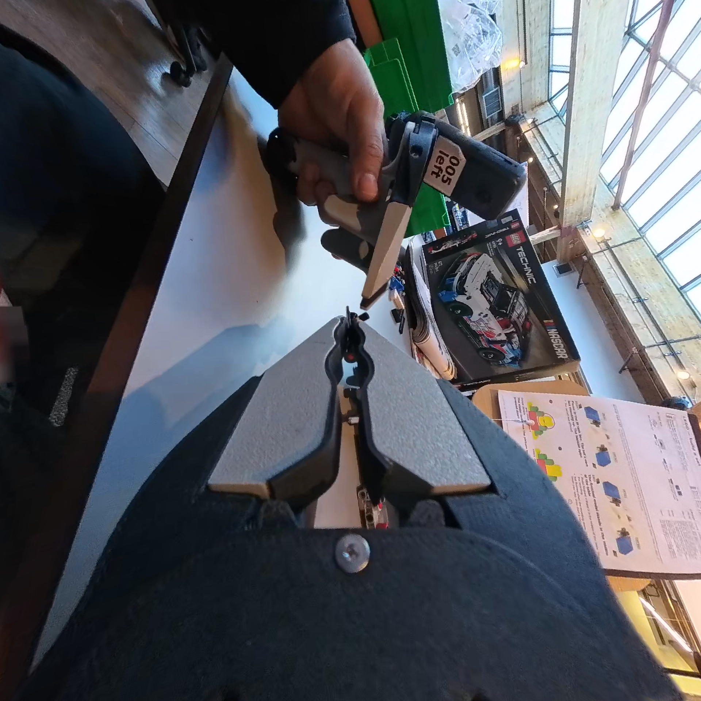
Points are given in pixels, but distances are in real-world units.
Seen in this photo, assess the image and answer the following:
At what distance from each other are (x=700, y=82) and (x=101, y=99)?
7732mm

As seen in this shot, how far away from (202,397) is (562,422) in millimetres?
639

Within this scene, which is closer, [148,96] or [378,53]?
[378,53]

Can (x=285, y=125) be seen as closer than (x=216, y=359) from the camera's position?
No

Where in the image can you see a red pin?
(351, 356)

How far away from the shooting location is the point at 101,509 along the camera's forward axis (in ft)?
0.31

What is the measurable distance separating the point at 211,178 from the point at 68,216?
0.08 metres

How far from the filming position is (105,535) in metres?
0.09

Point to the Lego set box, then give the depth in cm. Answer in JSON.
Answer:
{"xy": [493, 303], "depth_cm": 72.0}

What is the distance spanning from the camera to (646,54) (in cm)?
462.7

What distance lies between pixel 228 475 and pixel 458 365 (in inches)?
27.31

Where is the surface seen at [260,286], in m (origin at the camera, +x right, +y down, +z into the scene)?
(-0.059, -0.042, 0.191)

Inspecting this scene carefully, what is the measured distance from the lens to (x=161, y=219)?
151mm

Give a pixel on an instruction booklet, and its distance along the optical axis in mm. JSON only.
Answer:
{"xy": [425, 322], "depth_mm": 500}

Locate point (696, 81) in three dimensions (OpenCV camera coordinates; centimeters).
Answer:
(524.4, -407.6, 445.9)

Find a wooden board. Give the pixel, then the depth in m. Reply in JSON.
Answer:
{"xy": [485, 399], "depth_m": 0.575}

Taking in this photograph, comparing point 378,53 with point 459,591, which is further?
point 378,53

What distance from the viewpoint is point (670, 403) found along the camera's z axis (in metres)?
4.72

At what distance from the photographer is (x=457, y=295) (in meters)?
0.78

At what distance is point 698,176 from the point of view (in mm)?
4970

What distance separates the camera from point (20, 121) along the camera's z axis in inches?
5.22
